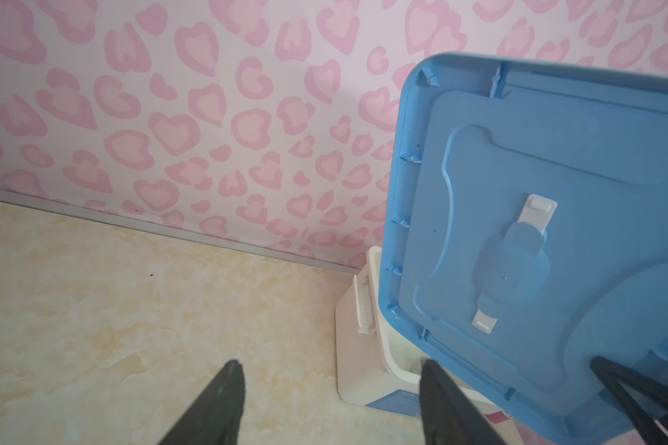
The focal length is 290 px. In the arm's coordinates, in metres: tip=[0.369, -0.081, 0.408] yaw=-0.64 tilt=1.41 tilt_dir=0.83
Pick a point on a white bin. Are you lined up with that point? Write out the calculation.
White bin: at (379, 359)
Spot straight below the gripper: below the image
Gap right in the image ≈ 0.240 m
Gap up in the image ≈ 0.174 m
Image right, in the arm's axes = (cos(yaw), sin(yaw)) = (cos(-0.64), sin(-0.64)) = (0.802, -0.597)
Image up, in the arm's axes = (-sin(yaw), cos(yaw)) = (0.597, 0.802)
Move = gap right × image right + gap up × image up = 0.240 × (0.802, -0.597) + 0.174 × (0.597, 0.802) = (0.296, -0.004) m
New position = tip + move = (0.369, -0.081) + (0.296, -0.004) = (0.665, -0.085) m
Length of the move = √(0.296² + (-0.004)²) = 0.296 m
Lined up (within 0.02 m)? 0.296 ≥ 0.02, so no
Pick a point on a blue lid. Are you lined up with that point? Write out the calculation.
Blue lid: at (631, 284)
Spot straight below the gripper: below the image
Gap right in the image ≈ 0.214 m
Gap up in the image ≈ 0.082 m
Image right, in the arm's axes = (cos(yaw), sin(yaw)) = (cos(-0.64), sin(-0.64)) = (0.802, -0.597)
Image up, in the arm's axes = (-sin(yaw), cos(yaw)) = (0.597, 0.802)
Move = gap right × image right + gap up × image up = 0.214 × (0.802, -0.597) + 0.082 × (0.597, 0.802) = (0.221, -0.062) m
New position = tip + move = (0.369, -0.081) + (0.221, -0.062) = (0.590, -0.143) m
Length of the move = √(0.221² + (-0.062)²) = 0.230 m
Lined up (within 0.02 m)? 0.230 ≥ 0.02, so no
